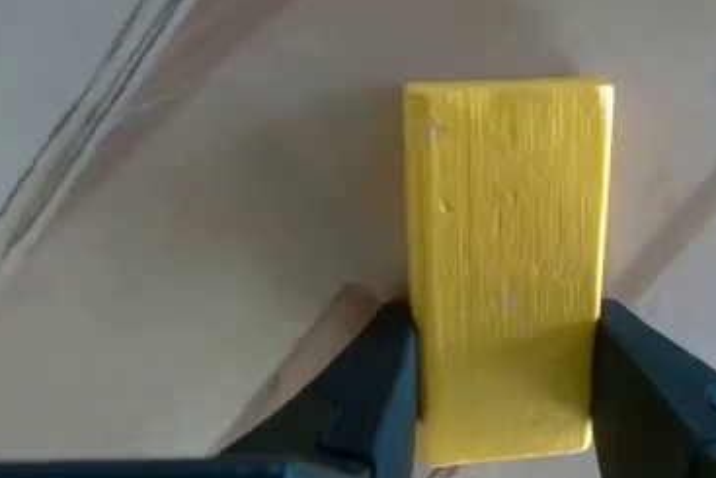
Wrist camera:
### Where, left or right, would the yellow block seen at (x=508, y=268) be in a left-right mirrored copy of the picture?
Left

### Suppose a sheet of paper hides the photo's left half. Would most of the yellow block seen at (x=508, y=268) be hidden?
No

